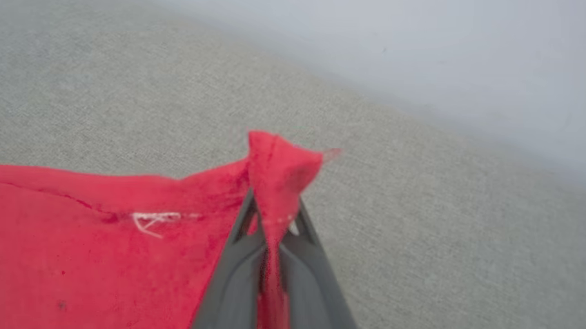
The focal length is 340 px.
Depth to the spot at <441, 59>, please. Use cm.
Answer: 43.6 centimeters
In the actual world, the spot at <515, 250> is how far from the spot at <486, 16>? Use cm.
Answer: 26.2 centimeters
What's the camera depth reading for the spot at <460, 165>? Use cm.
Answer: 30.6 centimeters
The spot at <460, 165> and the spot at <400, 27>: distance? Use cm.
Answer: 21.3 centimeters
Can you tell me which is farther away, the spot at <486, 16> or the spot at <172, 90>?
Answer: the spot at <486, 16>
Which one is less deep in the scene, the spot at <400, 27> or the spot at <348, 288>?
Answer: the spot at <348, 288>
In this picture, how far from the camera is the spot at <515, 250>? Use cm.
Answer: 25.7 centimeters
